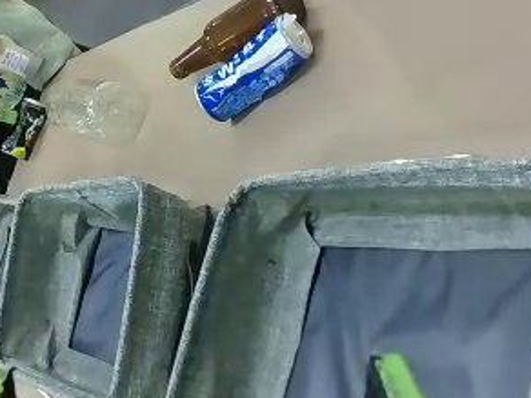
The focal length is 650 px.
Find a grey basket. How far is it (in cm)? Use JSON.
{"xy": [59, 224], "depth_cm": 83.0}
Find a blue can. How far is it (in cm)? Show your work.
Position in the image: (277, 51)
Endpoints: (238, 50), (272, 91)
Apparent size = sqrt((272 - 238)**2 + (91 - 50)**2) = 53 px
Actual size ~ 5.3 cm
Distance from the camera = focal length * actual size / apparent size = 650 * 5.3 / 53 = 65.0 cm
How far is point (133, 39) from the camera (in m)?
1.010
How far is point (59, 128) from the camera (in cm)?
112.7
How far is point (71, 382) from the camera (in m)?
0.739
